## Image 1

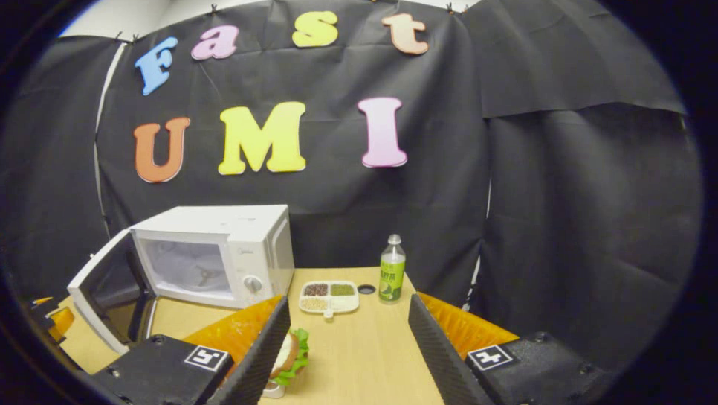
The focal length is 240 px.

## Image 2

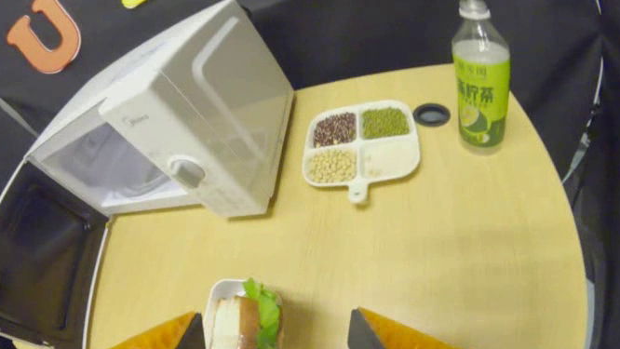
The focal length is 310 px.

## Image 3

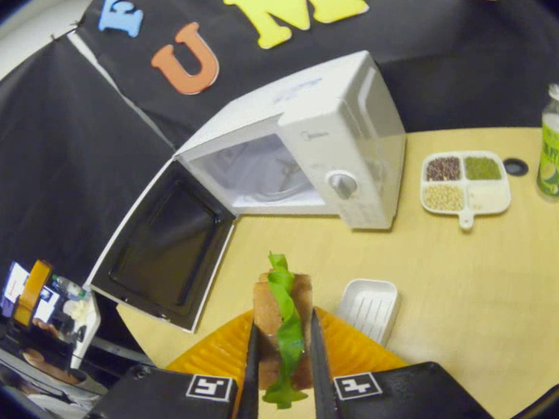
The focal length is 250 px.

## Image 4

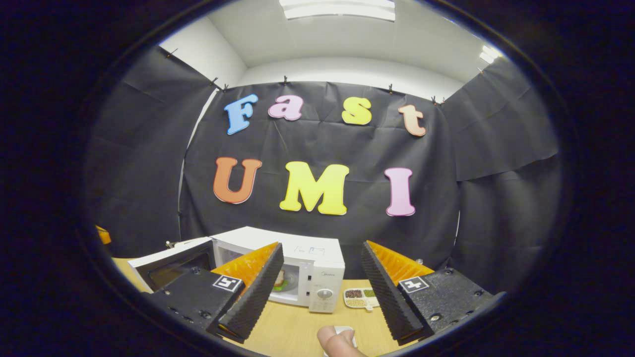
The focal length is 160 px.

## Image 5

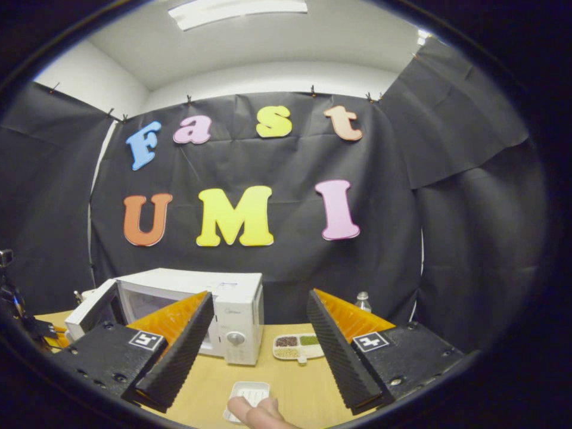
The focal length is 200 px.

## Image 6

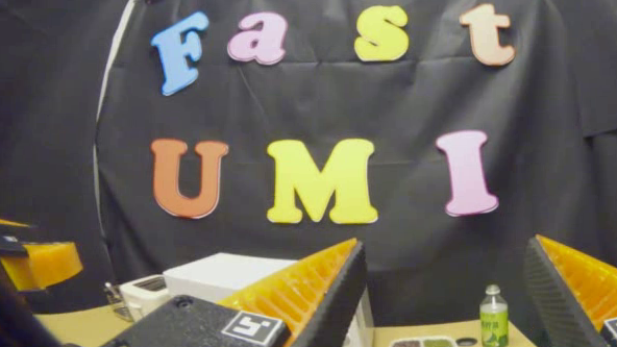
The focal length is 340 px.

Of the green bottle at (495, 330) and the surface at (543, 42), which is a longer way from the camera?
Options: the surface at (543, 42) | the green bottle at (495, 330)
the surface at (543, 42)

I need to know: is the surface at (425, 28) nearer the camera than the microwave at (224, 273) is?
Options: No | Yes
No

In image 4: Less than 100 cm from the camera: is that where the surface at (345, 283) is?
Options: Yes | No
Yes

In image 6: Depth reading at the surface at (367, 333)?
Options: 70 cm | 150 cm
70 cm

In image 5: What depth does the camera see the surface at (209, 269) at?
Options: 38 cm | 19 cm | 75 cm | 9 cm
75 cm

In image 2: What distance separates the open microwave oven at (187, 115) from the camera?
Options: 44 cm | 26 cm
26 cm

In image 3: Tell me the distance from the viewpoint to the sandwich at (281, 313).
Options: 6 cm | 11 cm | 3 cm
11 cm

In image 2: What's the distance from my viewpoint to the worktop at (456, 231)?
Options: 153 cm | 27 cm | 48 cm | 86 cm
27 cm

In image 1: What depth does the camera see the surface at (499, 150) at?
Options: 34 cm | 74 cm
74 cm

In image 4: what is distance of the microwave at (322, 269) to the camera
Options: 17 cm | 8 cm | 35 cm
35 cm

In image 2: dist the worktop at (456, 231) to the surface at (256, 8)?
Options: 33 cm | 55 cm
55 cm

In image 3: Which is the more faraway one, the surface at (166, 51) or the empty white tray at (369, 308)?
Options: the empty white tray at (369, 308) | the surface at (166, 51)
the surface at (166, 51)

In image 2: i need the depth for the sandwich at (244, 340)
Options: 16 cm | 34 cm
16 cm

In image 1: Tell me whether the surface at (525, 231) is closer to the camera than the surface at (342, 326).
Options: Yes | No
No

